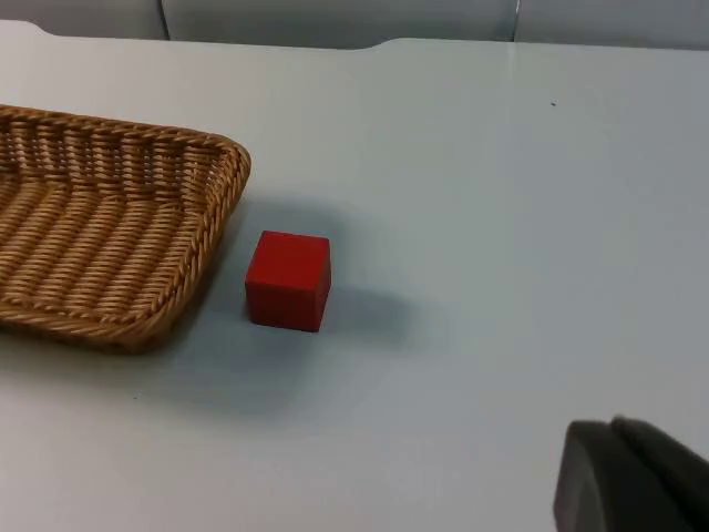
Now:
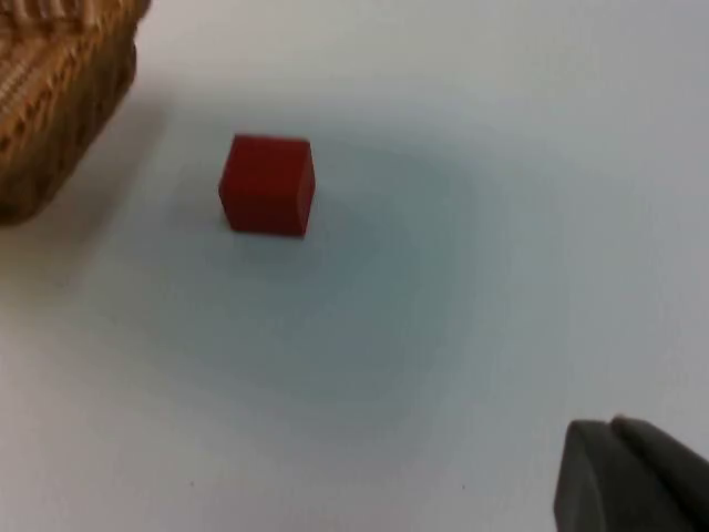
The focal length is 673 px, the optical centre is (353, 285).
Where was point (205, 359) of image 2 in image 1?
[221, 437]
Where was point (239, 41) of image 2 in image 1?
[267, 160]
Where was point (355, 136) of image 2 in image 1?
[368, 243]
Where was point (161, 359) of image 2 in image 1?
[178, 436]
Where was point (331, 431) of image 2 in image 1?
[340, 511]
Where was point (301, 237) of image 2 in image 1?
[317, 329]
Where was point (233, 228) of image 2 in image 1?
[253, 318]
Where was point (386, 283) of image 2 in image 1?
[394, 373]
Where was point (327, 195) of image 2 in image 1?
[341, 293]
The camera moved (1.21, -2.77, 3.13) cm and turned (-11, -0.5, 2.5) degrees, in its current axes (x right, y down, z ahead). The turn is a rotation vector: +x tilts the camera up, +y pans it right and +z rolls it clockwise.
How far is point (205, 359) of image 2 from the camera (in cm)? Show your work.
Match in image 1: (221, 437)
Lens distortion: small
Corrected for the turn = (221, 437) rotated by (11, 0.5, -2.5) degrees = (234, 310)
Parallax in y = 310 - 359 = -49 px
Pixels from centre = 310 - 285 = 25 px
Depth = (focal length × move down - pixels from centre × move ahead) / parallax = (673 × (-2.77) - 25 × 3.13) / (-49) = (-1864.21 - 78.25) / (-49) = -1942.46 / (-49) = 39.6 cm
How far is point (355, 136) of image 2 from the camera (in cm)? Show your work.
Match in image 1: (368, 243)
Lens distortion: small
Corrected for the turn = (368, 243) rotated by (11, 0.5, -2.5) degrees = (370, 109)
Parallax in y = 109 - 136 = -27 px
Pixels from centre = 109 - 285 = -176 px
Depth = (focal length × move down - pixels from centre × move ahead) / parallax = (673 × (-2.77) - (-176) × 3.13) / (-27) = (-1864.21 - (-550.88)) / (-27) = -1313.33 / (-27) = 48.6 cm
